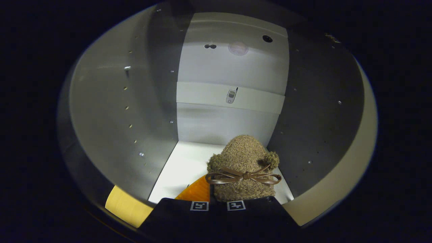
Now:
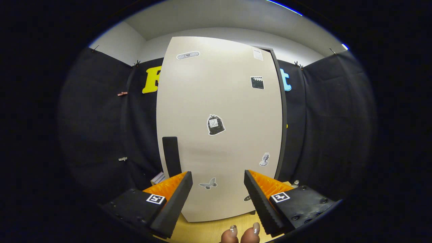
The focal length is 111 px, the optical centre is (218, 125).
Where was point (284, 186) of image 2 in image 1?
moved
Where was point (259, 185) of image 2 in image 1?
moved
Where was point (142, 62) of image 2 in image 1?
out of view
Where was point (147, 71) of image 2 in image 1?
out of view
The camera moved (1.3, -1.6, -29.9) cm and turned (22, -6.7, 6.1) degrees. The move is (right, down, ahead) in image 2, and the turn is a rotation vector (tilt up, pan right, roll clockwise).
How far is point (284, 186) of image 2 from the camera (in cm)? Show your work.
Match in image 1: it moved, so can't triangulate
Estimated depth ≈ 8.3 cm
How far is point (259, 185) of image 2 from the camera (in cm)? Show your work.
Match in image 1: it moved, so can't triangulate
Estimated depth ≈ 9.6 cm
